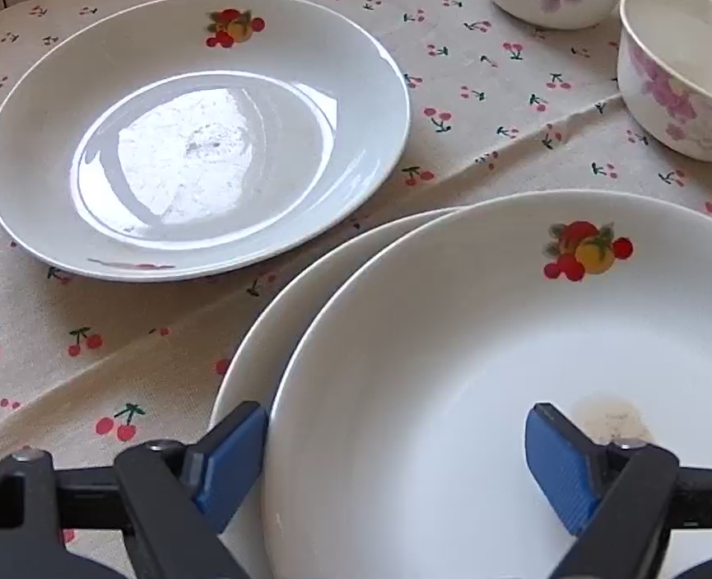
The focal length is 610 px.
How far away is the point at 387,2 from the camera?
1.122ft

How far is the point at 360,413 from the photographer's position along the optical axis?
15.3cm

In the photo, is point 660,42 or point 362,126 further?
point 660,42

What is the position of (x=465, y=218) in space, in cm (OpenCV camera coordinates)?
(3.0, -2.0, 16.9)

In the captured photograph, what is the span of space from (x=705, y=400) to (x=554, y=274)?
0.061m

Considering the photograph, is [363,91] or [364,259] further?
[363,91]

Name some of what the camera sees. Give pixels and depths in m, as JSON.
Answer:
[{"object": "white fruit-print plate", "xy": [581, 375], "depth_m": 0.168}]

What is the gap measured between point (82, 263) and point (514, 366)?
0.142 meters

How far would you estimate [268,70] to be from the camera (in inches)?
11.38

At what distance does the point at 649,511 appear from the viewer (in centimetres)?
7.5

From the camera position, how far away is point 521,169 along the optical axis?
10.29 inches

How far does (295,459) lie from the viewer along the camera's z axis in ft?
0.455

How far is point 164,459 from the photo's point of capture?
107 millimetres

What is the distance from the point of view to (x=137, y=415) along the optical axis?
0.192m

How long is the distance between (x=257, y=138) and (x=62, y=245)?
101 mm

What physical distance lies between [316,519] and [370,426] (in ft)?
0.094

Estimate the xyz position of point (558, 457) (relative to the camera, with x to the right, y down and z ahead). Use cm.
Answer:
(4.2, 3.6, 12.1)

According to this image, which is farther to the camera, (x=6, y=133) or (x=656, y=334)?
(x=6, y=133)
